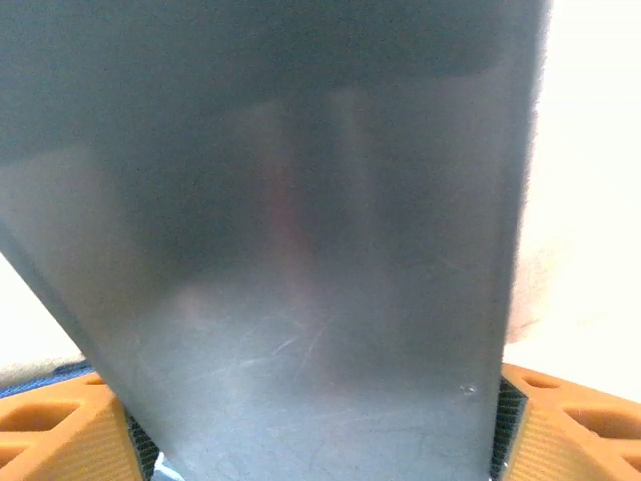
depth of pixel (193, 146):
4.3 centimeters
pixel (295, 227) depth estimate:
4.8 centimeters
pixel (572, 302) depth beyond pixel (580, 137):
2.1 centimeters
